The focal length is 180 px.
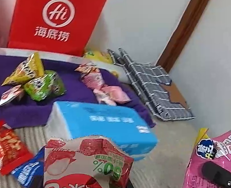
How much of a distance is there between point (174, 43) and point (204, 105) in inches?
12.51

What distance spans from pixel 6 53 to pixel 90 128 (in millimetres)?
295

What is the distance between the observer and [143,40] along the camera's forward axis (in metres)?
0.761

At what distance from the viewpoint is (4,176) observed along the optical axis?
0.155 metres

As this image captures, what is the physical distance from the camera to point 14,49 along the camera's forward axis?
370mm

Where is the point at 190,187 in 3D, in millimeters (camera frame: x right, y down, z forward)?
(92, 99, 168)

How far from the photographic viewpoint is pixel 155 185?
0.261m

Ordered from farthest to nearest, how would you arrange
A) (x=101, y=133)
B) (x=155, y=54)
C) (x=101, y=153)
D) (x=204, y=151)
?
(x=155, y=54), (x=101, y=133), (x=204, y=151), (x=101, y=153)

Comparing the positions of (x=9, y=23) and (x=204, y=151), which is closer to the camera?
(x=204, y=151)

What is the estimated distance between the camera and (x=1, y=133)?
6.97 inches

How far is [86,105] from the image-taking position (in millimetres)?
255

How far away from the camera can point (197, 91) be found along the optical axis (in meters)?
0.726

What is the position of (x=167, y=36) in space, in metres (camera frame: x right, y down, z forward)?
(0.259, -0.287, 0.807)

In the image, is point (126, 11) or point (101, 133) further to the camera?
point (126, 11)

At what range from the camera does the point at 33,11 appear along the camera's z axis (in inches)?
15.27

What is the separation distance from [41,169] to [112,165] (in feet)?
0.383

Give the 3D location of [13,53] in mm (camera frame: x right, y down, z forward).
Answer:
(-234, -109, 360)

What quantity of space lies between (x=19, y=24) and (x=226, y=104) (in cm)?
75.4

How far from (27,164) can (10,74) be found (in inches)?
9.56

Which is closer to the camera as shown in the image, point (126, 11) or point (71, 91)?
point (71, 91)

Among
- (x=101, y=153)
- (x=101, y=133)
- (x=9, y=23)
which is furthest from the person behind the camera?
(x=9, y=23)

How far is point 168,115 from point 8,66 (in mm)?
435

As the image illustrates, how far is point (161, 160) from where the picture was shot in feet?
1.083
